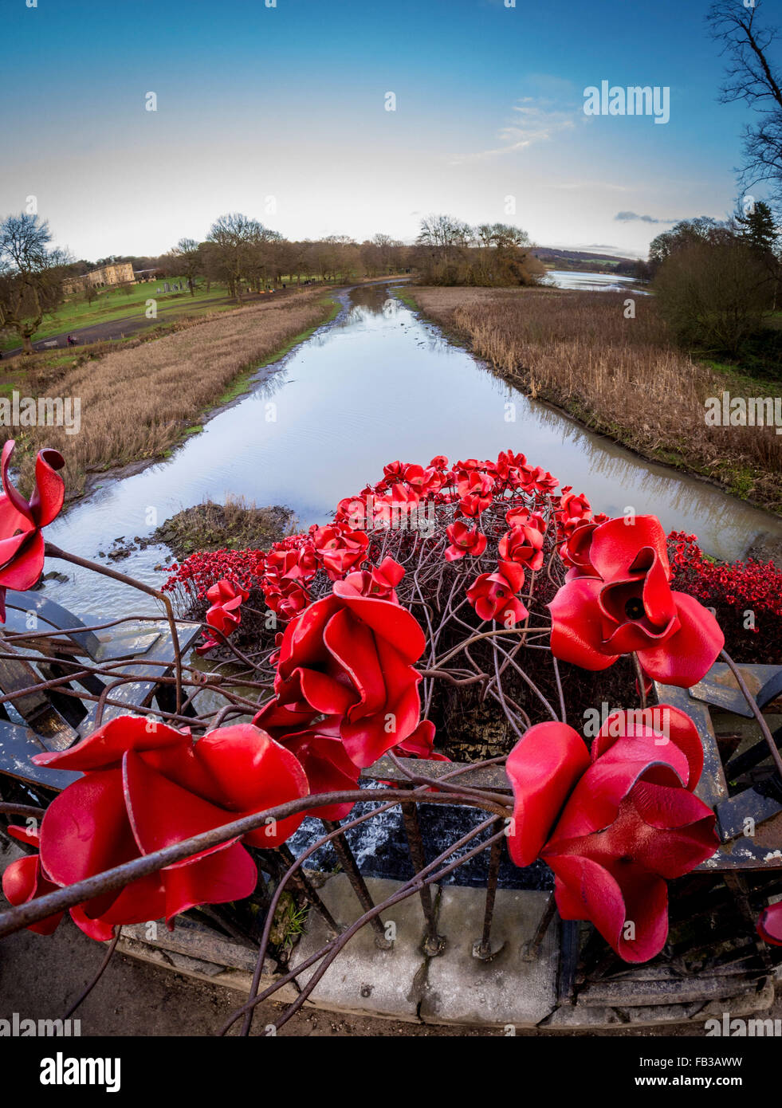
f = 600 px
width of the red poppy sculpture at pixel (614, 820) in scene: 10.1cm
the ceramic poppy flower at pixel (159, 815) maximum length: 12.5cm
the red poppy sculpture at pixel (614, 820) depth from viewpoint: 24.6cm
viewer distance to the ceramic poppy flower at pixel (159, 815): 22.4cm
range the ceramic poppy flower at pixel (159, 815) to the red poppy sculpture at pixel (614, 820): 18.0cm
